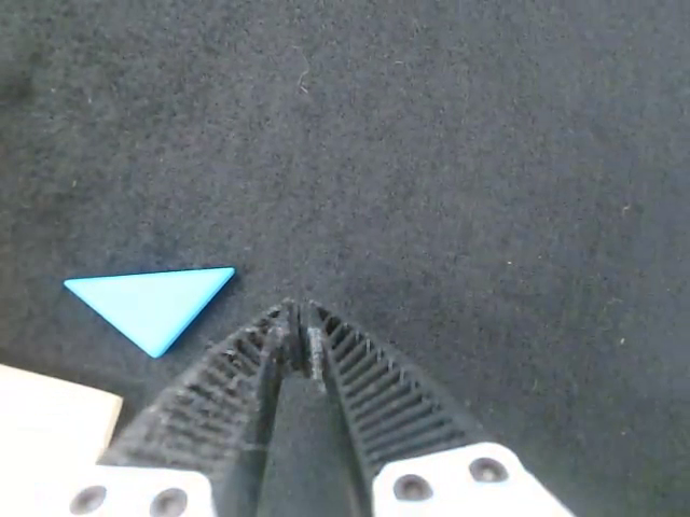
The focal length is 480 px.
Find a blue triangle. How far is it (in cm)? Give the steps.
Location: (156, 303)
Edge pixels: (148, 272), (155, 358)
Apparent span = √((155 - 148)² + (358 - 272)²) = 86 px
Real span ≈ 2.5 cm
Distance = focal length × real span / apparent span = 480 × 2.5 / 86 = 14.0 cm
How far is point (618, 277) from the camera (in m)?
0.18
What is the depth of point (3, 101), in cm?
15.0
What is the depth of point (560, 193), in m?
0.18
